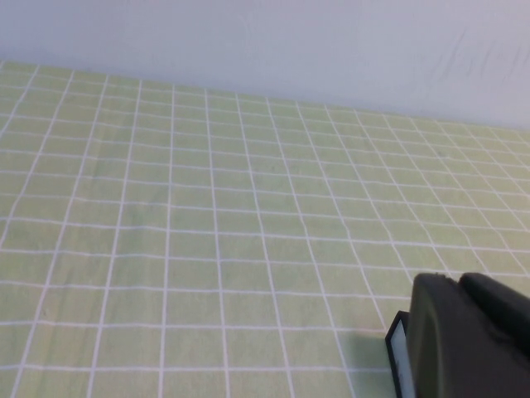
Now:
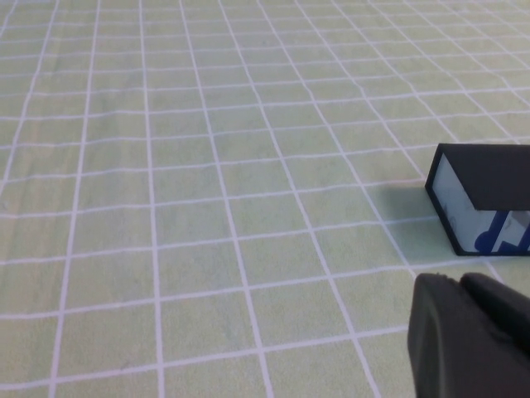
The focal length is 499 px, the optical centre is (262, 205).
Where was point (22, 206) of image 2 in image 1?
[60, 314]
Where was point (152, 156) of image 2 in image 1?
[168, 276]
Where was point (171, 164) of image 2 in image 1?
[182, 287]
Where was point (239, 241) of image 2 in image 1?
[229, 372]
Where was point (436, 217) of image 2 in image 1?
[390, 370]
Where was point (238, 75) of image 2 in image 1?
[248, 201]
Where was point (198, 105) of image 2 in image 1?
[211, 228]
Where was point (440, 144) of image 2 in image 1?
[400, 310]
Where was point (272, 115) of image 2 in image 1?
[270, 247]
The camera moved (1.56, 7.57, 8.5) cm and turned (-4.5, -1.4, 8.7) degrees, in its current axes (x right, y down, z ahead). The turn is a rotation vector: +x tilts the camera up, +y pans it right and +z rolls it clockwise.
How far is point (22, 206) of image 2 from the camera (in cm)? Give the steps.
Same point in image 1: (60, 314)
Lens distortion: small
Without the rotation = (60, 314) rotated by (4.5, 1.4, -8.7) degrees = (92, 300)
Parallax in y = 300 - 206 = 94 px
Pixels from centre = 300 - 205 = 95 px
Depth = (focal length · move down - pixels from centre · move ahead) / parallax = (499 · 7.57 - 95 · 8.5) / 94 = (3777.43 - 807.5) / 94 = 2969.93 / 94 = 31.6 cm
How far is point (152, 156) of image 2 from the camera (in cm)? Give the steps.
Same point in image 1: (168, 276)
Lens distortion: small
Without the rotation = (168, 276) rotated by (4.5, 1.4, -8.7) degrees = (190, 249)
Parallax in y = 249 - 156 = 93 px
Pixels from centre = 249 - 205 = 44 px
Depth = (focal length · move down - pixels from centre · move ahead) / parallax = (499 · 7.57 - 44 · 8.5) / 93 = (3777.43 - 374) / 93 = 3403.43 / 93 = 36.6 cm
